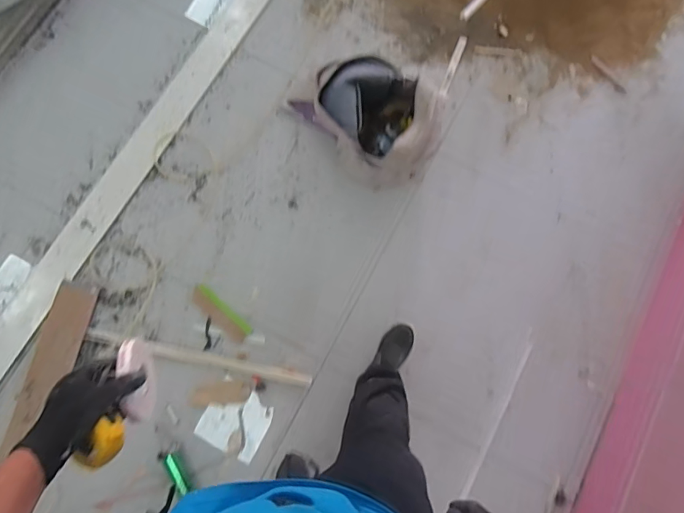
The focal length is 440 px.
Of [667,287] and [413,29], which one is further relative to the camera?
[413,29]

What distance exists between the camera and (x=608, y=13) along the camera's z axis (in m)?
1.397

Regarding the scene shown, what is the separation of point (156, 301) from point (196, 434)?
1.303 feet

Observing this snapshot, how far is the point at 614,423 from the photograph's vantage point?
122.1 cm

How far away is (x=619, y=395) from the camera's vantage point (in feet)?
4.107

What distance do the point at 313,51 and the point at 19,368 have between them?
1275 millimetres

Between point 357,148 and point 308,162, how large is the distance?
0.219 metres

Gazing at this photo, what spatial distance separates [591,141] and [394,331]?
85.9cm

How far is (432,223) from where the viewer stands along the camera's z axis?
1.388m

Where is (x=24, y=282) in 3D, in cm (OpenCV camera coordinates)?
(-91.1, 7.5, 127.7)

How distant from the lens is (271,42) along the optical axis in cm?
141.8

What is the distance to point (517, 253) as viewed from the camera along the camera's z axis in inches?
53.03

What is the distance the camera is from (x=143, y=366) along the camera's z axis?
60.5 cm

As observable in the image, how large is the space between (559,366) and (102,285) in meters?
1.364

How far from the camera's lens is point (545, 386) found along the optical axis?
1.294 metres

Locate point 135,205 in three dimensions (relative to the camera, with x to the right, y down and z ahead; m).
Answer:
(-0.631, -0.157, 1.358)

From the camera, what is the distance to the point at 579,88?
140.4 centimetres

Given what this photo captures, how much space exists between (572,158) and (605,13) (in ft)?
1.548

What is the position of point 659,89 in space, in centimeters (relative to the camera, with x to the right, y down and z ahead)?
(97.7, -51.5, 137.0)

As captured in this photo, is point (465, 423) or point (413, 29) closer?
point (465, 423)
